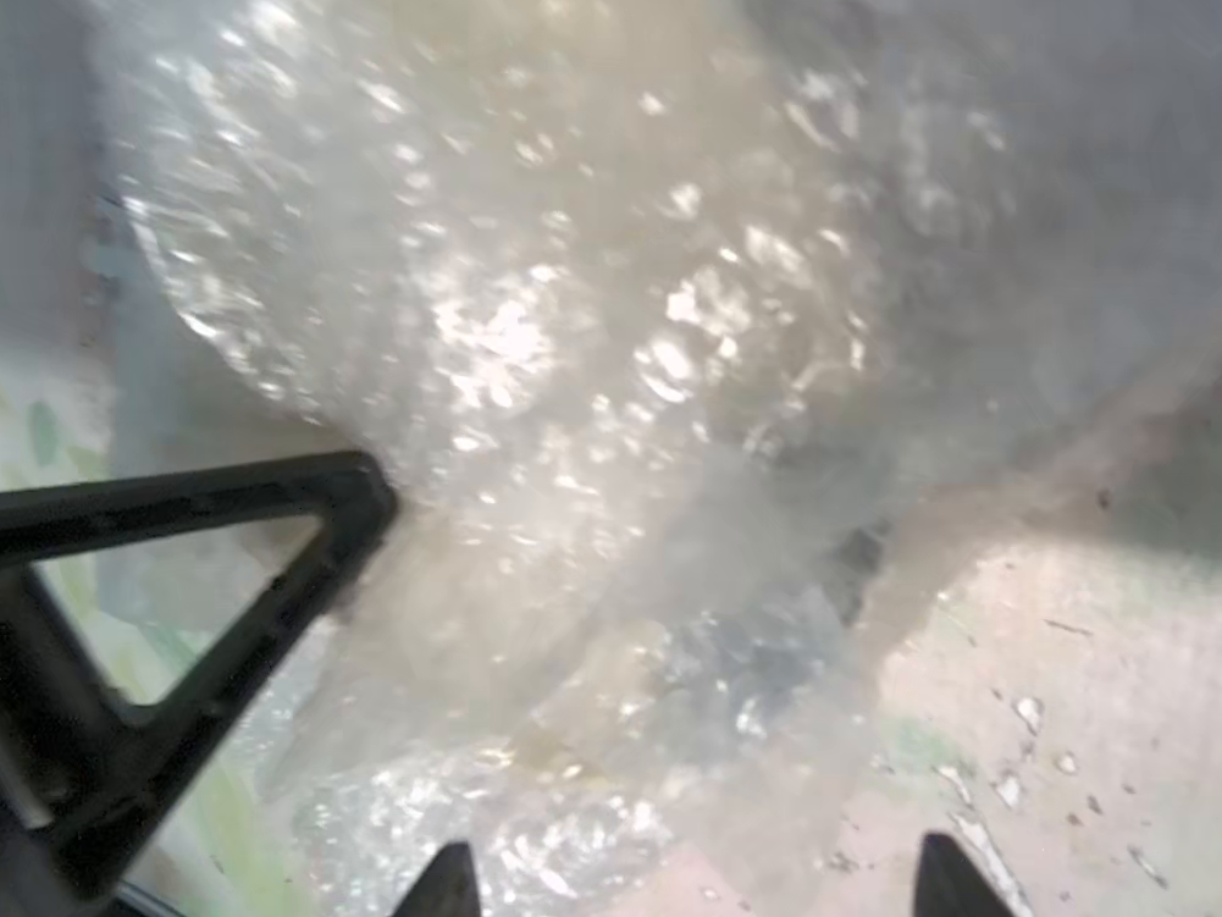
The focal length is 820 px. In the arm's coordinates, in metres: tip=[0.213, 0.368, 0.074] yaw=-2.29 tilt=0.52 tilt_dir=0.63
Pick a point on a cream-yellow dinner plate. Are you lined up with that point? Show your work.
Cream-yellow dinner plate: at (508, 23)
Spot straight below the gripper: (820, 610)
Error right in the image ~ -0.043 m
Error up in the image ~ 0.085 m
Image right, in the arm's axes = (cos(yaw), sin(yaw)) = (cos(-2.29), sin(-2.29)) = (-0.659, -0.752)
Image up, in the arm's axes = (-sin(yaw), cos(yaw)) = (0.752, -0.659)
Move = error right * image right + error up * image up = -0.043 * (-0.659, -0.752) + 0.085 * (0.752, -0.659) = (0.092, -0.024) m
New position = tip + move = (0.213, 0.368) + (0.092, -0.024) = (0.305, 0.344) m
Distance to move = sqrt(0.092**2 + (-0.024)**2) = 0.095 m
Lined up (within 0.02 m)? 0.095 >= 0.02, so no
